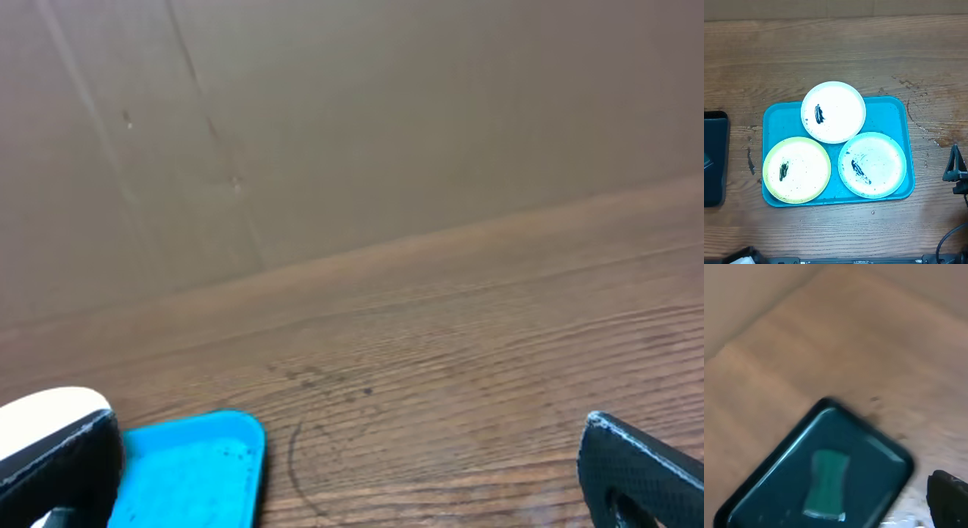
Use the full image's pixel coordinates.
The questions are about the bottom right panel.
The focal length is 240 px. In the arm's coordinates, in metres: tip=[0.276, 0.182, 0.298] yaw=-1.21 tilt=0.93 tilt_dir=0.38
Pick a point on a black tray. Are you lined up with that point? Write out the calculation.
Black tray: pixel (775, 491)
Spot straight below the gripper: (817, 509)
Error right in the picture ≈ -0.067 m
Error up in the picture ≈ 0.024 m
Picture right, in the arm's axes = (cos(yaw), sin(yaw)) = (cos(-1.21), sin(-1.21)) = (0.353, -0.936)
Picture up, in the arm's axes = (-sin(yaw), cos(yaw)) = (0.936, 0.353)
Move = error right × picture right + error up × picture up = -0.067 × (0.353, -0.936) + 0.024 × (0.936, 0.353) = (-0.001, 0.071) m
Target = tip + move = (0.276, 0.182) + (-0.001, 0.071) = (0.275, 0.253) m
Length of the move = √((-0.001)² + 0.071²) = 0.071 m
Lined up (within 0.02 m)? 0.071 ≥ 0.02, so no
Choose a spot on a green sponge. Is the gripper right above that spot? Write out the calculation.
Green sponge: pixel (826, 482)
Spot straight below the gripper: (817, 509)
Error right in the picture ≈ 0.015 m
Error up in the picture ≈ 0.038 m
Picture right, in the arm's axes = (cos(yaw), sin(yaw)) = (cos(-1.21), sin(-1.21)) = (0.353, -0.936)
Picture up, in the arm's axes = (-sin(yaw), cos(yaw)) = (0.936, 0.353)
Move = error right × picture right + error up × picture up = 0.015 × (0.353, -0.936) + 0.038 × (0.936, 0.353) = (0.041, -0.001) m
Target = tip + move = (0.276, 0.182) + (0.041, -0.001) = (0.317, 0.181) m
Length of the move = √(0.041² + (-0.001)²) = 0.041 m
Lined up (within 0.02 m)? 0.041 ≥ 0.02, so no
